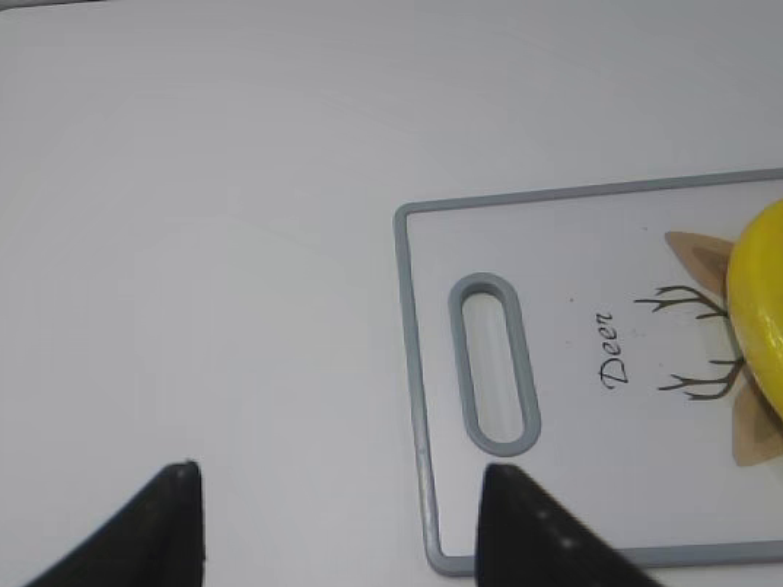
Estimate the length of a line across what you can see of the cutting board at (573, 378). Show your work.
Actual size ≈ 17.6 cm
Edge pixels: (412, 389), (740, 367)
Size in pixels = √((740 − 412)² + (389 − 367)²) = 329 px
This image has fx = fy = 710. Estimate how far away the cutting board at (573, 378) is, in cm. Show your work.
Depth = focal length × actual size ÷ size in pixels = 710 × 17.6 ÷ 329 = 38.0 cm
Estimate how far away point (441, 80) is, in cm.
51.3
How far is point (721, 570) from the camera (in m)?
0.354
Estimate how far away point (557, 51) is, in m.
0.512
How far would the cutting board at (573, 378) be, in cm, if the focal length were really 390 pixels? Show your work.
Depth = focal length × actual size ÷ size in pixels = 390 × 17.6 ÷ 329 = 20.9 cm
